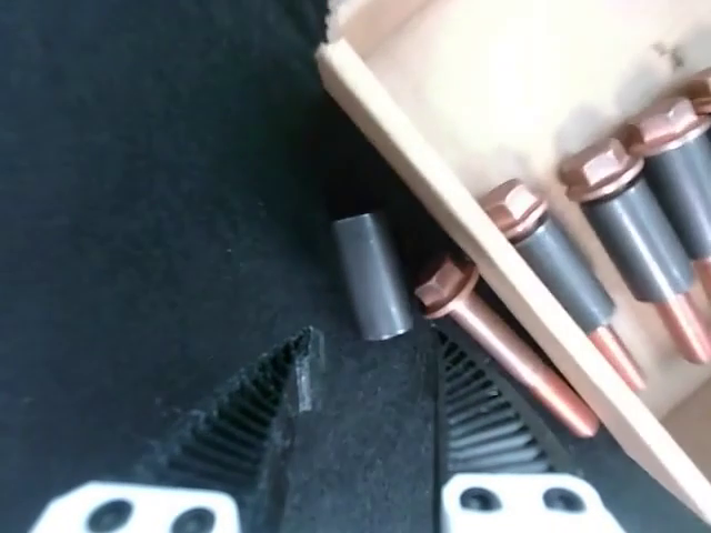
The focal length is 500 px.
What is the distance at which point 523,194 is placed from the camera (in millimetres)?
135

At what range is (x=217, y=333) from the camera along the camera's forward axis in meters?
0.152

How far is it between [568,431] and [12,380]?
0.572 ft

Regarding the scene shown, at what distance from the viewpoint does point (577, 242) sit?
15.7cm

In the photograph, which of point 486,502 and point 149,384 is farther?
point 149,384

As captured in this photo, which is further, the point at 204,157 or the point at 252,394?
the point at 204,157

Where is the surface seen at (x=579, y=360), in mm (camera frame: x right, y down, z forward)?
(54, 24, 128)

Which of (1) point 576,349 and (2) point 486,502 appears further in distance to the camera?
(1) point 576,349

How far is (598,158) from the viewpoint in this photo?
0.458ft

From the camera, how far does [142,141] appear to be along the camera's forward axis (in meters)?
0.144

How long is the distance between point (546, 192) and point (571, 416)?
7.1 cm

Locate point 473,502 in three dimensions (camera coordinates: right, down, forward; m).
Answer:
(0.016, 0.036, 0.077)

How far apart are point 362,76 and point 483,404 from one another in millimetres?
71

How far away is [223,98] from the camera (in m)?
0.144

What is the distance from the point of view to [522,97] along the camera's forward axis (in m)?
0.148

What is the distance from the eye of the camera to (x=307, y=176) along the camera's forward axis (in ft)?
0.487

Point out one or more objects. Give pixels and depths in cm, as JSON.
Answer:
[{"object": "bare copper bolt", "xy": [507, 362], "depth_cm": 15.3}, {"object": "loose grey sleeve", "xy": [371, 272], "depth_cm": 13.8}]

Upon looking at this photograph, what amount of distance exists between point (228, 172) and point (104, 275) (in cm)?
4.7
